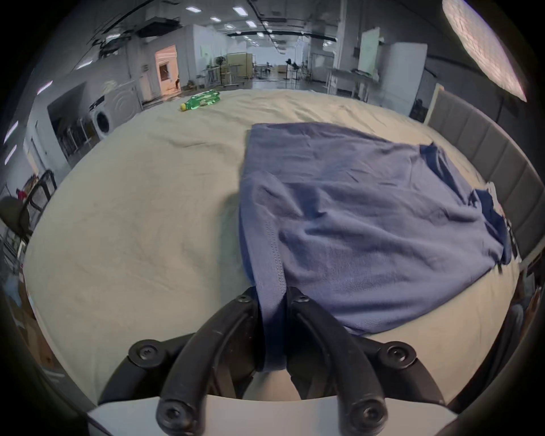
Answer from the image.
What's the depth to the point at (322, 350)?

Approximately 5.1 centimetres

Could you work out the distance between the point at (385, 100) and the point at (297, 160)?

Approximately 377.0 centimetres

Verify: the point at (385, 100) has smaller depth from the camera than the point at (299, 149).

No

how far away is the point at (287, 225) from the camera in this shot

Approximately 13.4 centimetres

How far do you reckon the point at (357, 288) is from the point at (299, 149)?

Approximately 18.9 centimetres

